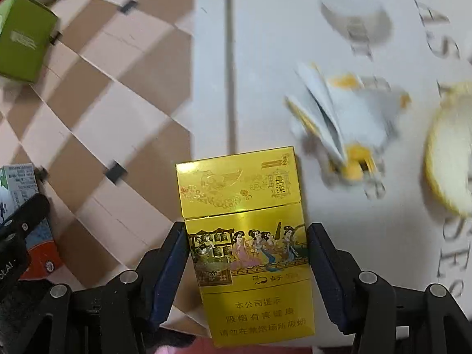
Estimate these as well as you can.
The gold-yellow cigarette pack less wide than 0.09 m?
Answer:
yes
Where along the depth axis is the gold-yellow cigarette pack, counting from the camera? (in metres) Roughly is fine.
Answer:
The distance from the camera to the gold-yellow cigarette pack is 0.11 m.
